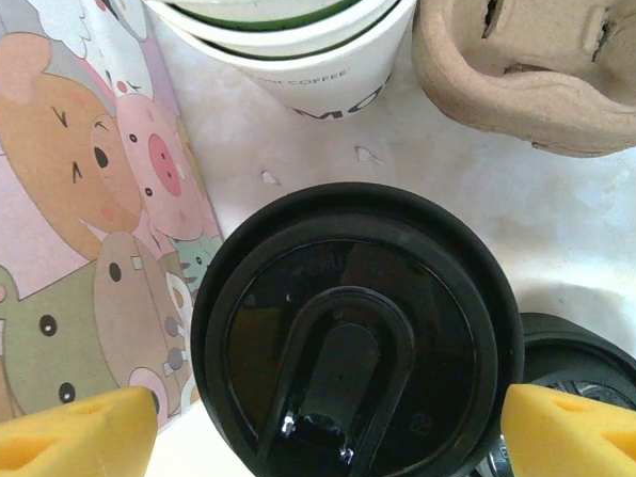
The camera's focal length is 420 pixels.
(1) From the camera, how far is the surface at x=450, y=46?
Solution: Depth: 13.5 cm.
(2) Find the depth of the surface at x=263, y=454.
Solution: It's 9.7 cm away.
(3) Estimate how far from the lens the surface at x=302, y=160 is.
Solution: The camera is 22.2 cm from the surface at x=302, y=160.
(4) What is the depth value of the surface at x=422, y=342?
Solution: It's 9.7 cm away.
